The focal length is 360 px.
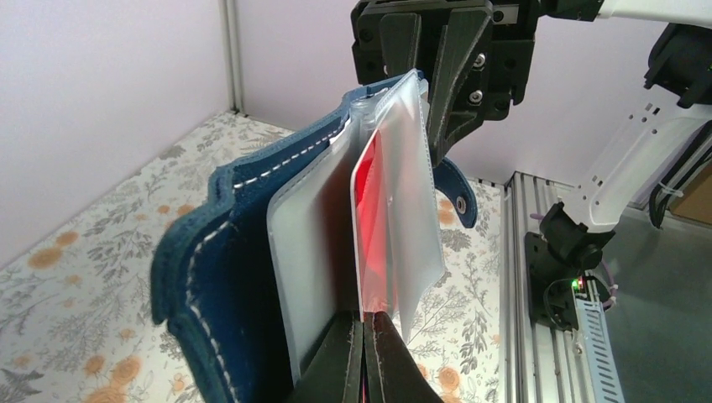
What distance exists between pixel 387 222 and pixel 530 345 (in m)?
0.514

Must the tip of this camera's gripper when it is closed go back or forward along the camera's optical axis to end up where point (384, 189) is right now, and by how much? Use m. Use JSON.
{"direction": "forward", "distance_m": 0.022}

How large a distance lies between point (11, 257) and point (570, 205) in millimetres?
819

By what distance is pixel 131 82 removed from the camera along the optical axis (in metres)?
0.632

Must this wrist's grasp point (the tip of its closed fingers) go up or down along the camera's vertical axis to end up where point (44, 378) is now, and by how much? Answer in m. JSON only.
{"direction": "down", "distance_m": 0.171}

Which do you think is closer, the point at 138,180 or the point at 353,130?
the point at 353,130

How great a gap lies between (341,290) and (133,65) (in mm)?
705

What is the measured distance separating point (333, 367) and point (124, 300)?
55.0 centimetres

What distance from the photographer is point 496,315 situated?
55.9 cm

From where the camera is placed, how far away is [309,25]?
793 millimetres

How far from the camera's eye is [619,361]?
0.520m

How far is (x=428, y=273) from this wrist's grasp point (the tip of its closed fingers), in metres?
0.048

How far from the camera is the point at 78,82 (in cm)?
54.1

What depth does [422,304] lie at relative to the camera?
55.7cm

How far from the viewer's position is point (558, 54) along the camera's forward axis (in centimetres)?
69.0

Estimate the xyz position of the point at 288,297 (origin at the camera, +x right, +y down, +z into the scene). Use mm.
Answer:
(-14, 20, 76)

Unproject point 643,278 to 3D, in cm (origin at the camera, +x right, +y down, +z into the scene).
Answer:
(51.7, 14.1, 64.9)

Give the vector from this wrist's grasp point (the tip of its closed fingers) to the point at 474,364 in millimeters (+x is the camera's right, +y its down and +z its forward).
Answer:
(159, 190, 399)

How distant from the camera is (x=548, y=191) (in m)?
0.818

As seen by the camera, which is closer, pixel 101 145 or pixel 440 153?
pixel 440 153

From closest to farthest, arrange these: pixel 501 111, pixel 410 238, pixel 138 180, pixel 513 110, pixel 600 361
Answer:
1. pixel 410 238
2. pixel 501 111
3. pixel 600 361
4. pixel 138 180
5. pixel 513 110

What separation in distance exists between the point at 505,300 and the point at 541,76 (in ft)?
1.478

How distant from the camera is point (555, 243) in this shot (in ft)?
1.805

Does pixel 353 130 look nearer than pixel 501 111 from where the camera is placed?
Yes

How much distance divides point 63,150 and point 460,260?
0.661 metres

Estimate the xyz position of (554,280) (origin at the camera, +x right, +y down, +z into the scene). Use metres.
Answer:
(0.322, 0.130, 0.589)

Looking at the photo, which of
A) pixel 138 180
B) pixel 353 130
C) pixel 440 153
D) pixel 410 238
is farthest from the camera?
pixel 138 180
